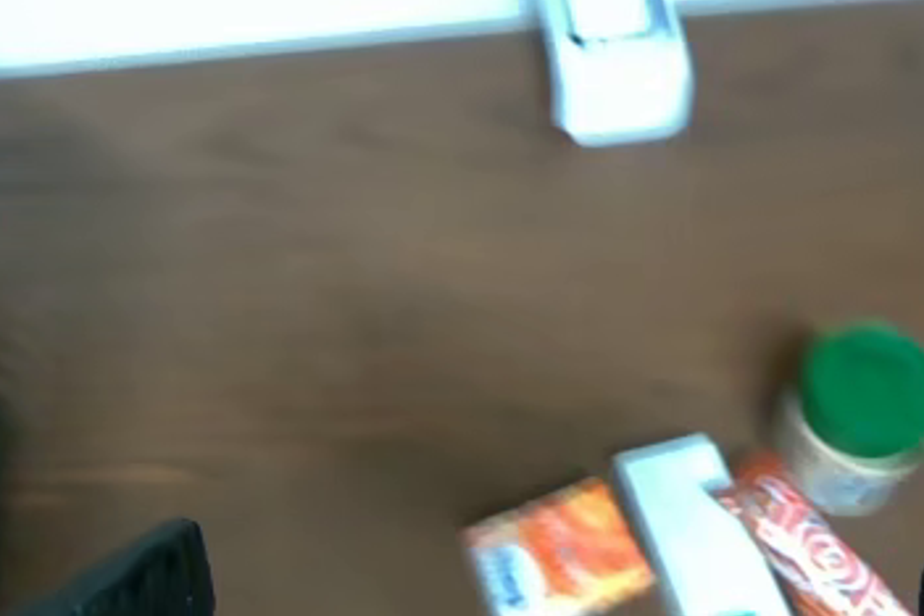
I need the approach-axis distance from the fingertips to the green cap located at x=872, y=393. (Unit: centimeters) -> 26.5
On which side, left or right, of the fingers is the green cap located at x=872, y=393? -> right
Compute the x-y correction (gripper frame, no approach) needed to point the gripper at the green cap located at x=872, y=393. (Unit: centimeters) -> right: 14.4; down: 16.0
